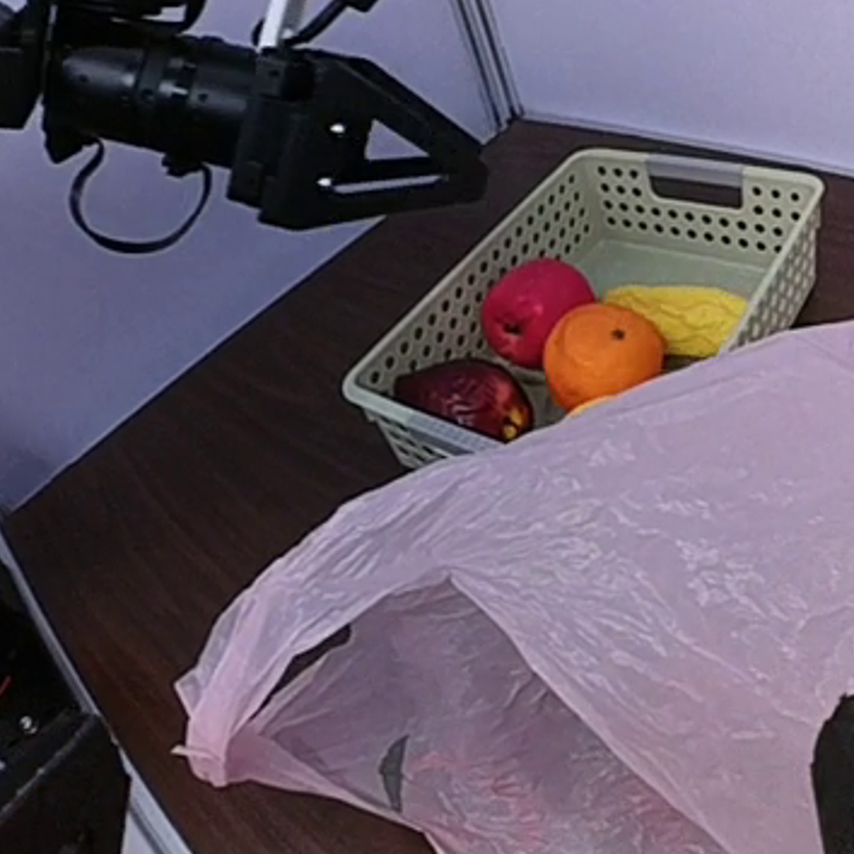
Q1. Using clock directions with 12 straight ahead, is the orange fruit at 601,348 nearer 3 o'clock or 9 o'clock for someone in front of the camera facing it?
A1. 9 o'clock

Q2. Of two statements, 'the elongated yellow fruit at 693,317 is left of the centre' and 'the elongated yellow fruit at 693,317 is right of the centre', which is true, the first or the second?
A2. the second

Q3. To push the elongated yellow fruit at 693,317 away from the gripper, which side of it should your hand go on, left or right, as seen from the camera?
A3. left

